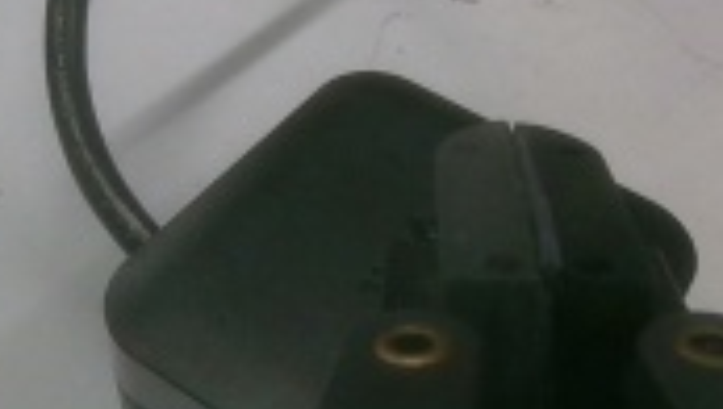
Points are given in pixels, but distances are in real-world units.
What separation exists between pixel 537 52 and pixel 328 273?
0.476 feet

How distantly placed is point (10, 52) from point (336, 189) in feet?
0.425

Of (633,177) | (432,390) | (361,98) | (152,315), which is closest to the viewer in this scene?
(432,390)

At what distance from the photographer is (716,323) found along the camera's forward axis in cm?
7.4

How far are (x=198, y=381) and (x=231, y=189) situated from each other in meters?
0.028

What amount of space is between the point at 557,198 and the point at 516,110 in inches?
5.22

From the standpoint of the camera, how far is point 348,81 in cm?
13.6

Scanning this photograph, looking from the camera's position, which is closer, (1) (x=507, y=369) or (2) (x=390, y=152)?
(1) (x=507, y=369)

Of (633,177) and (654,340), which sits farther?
(633,177)

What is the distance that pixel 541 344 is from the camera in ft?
0.252

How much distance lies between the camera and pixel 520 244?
0.083 metres

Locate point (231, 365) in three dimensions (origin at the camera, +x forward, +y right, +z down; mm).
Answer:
(102, -14, 18)

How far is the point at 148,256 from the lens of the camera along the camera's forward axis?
0.112 metres

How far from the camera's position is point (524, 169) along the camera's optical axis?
9.8 cm

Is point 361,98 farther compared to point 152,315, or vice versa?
point 361,98

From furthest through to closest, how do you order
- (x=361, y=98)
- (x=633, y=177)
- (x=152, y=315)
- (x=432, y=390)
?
(x=633, y=177) > (x=361, y=98) > (x=152, y=315) > (x=432, y=390)

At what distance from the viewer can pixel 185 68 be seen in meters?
0.219

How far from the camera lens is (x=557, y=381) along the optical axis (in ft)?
0.258

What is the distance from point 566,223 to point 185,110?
139mm

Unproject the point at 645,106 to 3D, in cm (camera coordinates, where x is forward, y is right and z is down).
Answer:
(22.6, 7.3, -2.5)

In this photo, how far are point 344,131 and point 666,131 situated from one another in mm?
122

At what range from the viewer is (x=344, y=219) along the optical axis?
11.7 centimetres

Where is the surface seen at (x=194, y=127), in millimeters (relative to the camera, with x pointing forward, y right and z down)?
(207, -37, -18)
